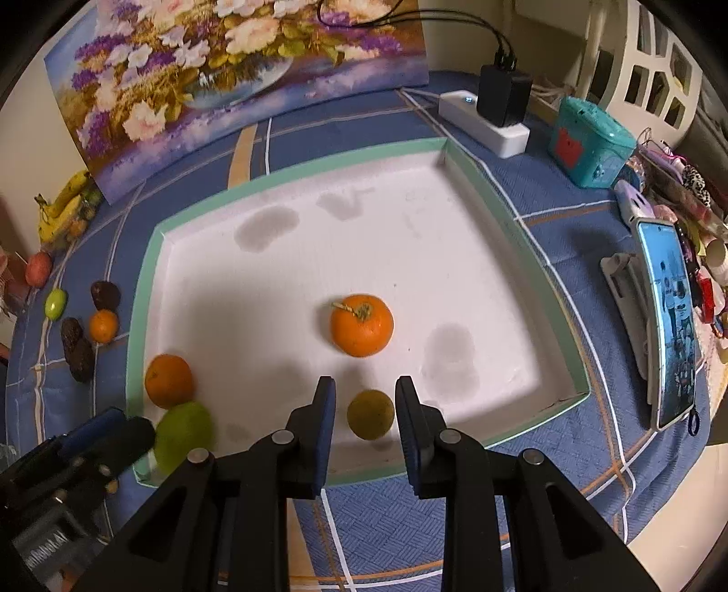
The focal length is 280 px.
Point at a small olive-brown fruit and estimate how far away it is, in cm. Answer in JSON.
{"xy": [370, 413], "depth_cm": 13.1}
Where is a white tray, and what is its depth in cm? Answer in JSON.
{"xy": [464, 219], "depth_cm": 20.0}
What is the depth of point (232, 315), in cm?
18.9
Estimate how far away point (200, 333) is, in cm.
18.6
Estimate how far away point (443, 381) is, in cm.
15.5
